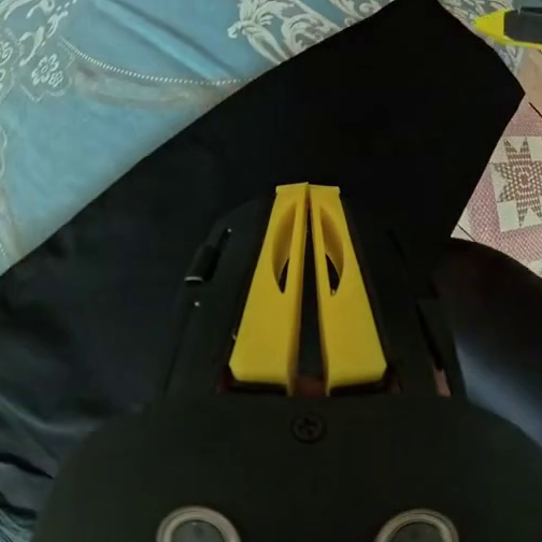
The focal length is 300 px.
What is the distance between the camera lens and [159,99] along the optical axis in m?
0.300

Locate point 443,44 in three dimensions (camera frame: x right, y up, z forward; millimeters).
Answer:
(225, 288, 277)

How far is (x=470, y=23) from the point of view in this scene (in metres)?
0.277

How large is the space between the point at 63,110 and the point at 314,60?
12.79 inches

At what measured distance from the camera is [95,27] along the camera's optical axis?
29.1cm

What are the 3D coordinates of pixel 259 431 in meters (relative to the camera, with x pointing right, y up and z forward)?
(-0.003, -0.032, 0.056)

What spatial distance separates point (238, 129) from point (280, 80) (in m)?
0.076

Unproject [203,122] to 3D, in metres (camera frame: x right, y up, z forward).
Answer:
(-0.076, 0.155, 0.294)

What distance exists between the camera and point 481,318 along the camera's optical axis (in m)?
0.242

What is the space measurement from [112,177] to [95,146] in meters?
0.048

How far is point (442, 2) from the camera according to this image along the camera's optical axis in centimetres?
28.0

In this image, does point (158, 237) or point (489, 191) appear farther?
point (489, 191)

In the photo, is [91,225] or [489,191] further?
[489,191]

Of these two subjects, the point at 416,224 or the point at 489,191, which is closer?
the point at 416,224

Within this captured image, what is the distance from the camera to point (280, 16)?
29.0 centimetres

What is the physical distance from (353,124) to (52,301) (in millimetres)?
394

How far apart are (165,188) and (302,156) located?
14.6cm

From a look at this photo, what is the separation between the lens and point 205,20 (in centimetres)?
29.1

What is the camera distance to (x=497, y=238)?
1.033m

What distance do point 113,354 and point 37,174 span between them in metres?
0.236

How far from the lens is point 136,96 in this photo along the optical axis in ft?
0.984
